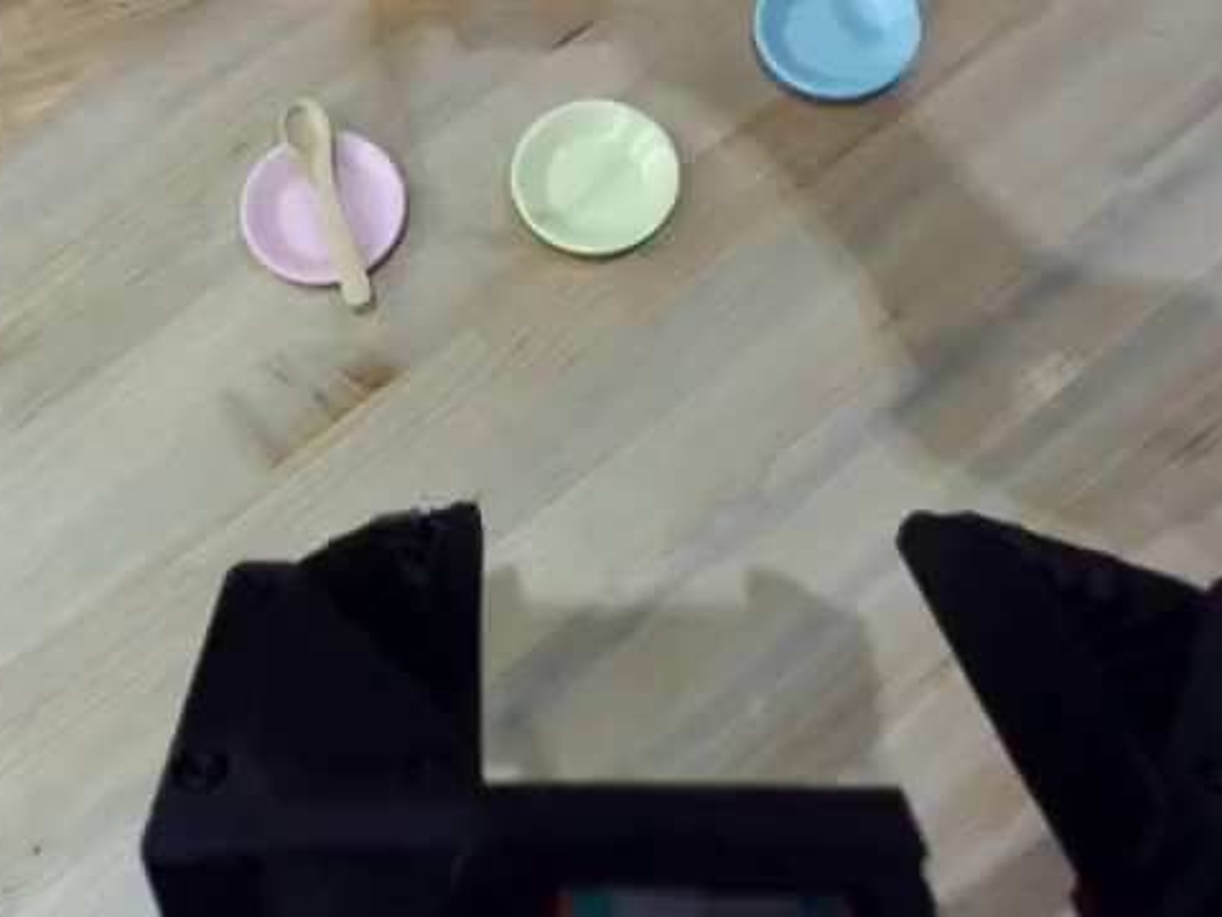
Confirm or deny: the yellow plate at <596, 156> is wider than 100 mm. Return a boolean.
false
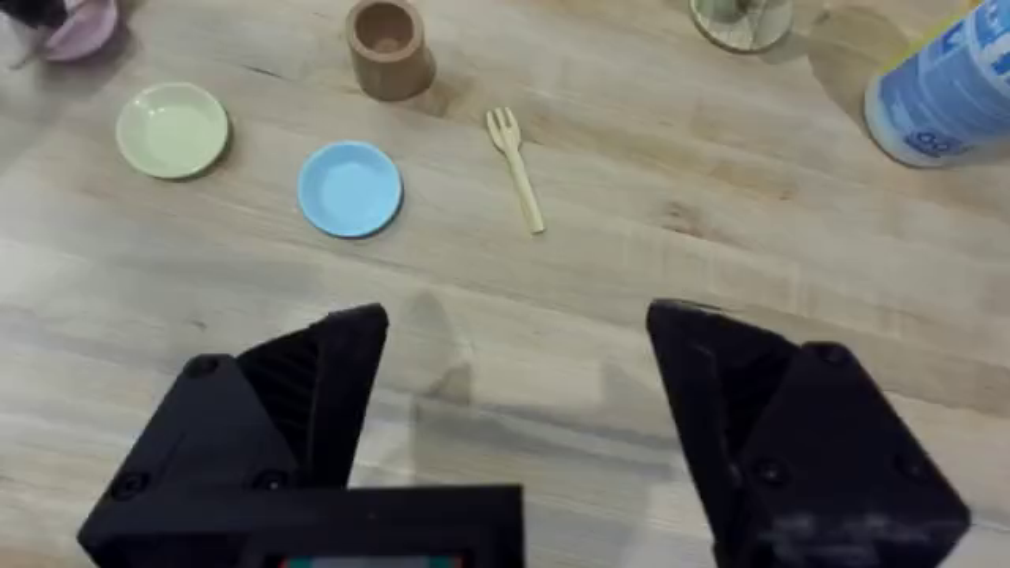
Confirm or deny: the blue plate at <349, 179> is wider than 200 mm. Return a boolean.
false
